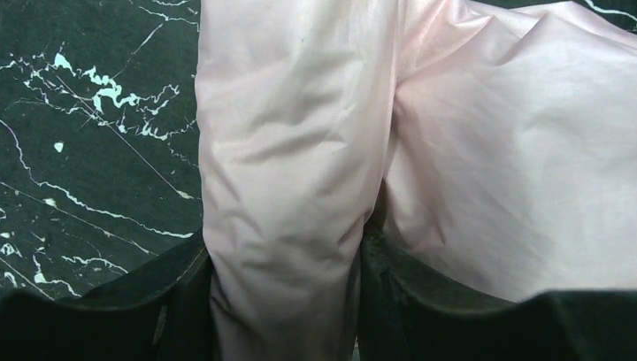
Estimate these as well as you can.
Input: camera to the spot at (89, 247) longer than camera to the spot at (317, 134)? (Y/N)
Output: Y
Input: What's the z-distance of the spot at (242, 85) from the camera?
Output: Around 3.6 in
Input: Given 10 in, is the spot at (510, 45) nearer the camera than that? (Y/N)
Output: Y
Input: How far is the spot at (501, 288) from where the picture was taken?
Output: Around 4.5 in
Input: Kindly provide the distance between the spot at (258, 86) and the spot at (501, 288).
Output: Around 3.5 in
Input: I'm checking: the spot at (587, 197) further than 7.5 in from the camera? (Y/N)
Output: N
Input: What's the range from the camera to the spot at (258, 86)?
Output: Around 3.5 in
